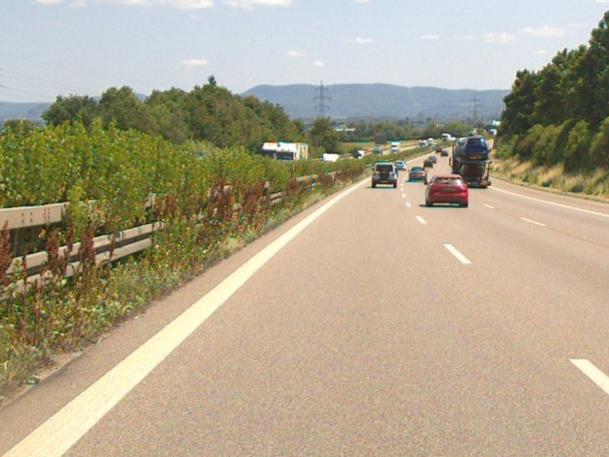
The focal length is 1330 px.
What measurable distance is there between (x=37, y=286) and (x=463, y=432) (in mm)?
4369

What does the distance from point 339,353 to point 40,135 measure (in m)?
4.26

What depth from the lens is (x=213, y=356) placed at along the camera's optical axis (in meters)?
11.1

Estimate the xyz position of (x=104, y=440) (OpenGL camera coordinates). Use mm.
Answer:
(-1122, -1141, -7634)

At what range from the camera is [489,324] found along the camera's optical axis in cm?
1354

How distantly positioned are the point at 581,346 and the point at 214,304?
4.94 metres

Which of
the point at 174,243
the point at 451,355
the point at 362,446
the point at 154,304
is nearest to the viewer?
the point at 362,446

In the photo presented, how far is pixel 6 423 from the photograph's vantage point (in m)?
8.09

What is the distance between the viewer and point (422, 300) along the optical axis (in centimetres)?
1605

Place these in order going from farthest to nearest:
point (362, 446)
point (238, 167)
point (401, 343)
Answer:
1. point (238, 167)
2. point (401, 343)
3. point (362, 446)

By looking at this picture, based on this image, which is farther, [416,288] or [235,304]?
[416,288]

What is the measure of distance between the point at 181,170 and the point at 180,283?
444cm

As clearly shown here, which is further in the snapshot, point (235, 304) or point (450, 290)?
point (450, 290)

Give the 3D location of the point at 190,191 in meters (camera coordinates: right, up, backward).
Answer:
(-1.93, 0.62, -22.76)

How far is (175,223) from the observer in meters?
19.5

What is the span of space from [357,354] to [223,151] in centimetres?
2200

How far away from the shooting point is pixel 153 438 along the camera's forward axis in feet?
25.2

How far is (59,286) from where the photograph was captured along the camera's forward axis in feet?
36.7

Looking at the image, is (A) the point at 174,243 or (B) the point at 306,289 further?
(A) the point at 174,243

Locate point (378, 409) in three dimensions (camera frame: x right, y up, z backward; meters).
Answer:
(0.48, -1.11, -8.61)

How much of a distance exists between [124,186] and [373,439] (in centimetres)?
926

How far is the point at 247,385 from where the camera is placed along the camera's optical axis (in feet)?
31.6

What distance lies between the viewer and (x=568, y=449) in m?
7.38
